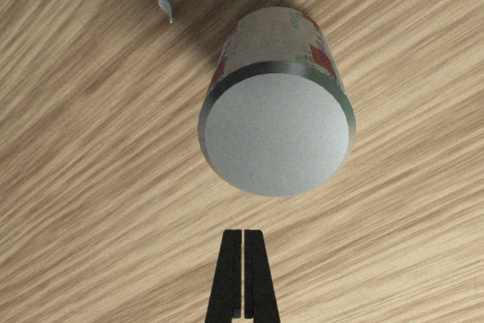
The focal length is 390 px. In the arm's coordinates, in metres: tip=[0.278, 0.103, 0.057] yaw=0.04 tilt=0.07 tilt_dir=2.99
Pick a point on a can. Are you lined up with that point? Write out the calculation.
Can: at (276, 107)
Going straight down, the gripper lands at: (252, 136)
Error right in the picture ≈ 0.010 m
Error up in the picture ≈ 0.015 m
Picture right, in the arm's axes = (cos(yaw), sin(yaw)) = (cos(0.04), sin(0.04)) = (0.999, 0.040)
Picture up, in the arm's axes = (-sin(yaw), cos(yaw)) = (-0.040, 0.999)
Move = error right * picture right + error up * picture up = 0.010 * (0.999, 0.040) + 0.015 * (-0.040, 0.999) = (0.009, 0.015) m
Target = tip + move = (0.278, 0.103) + (0.009, 0.015) = (0.287, 0.118) m
Length of the move = sqrt(0.009^2 + 0.015^2) = 0.017 m
Lined up (within 0.02 m)? 0.017 < 0.02, so yes
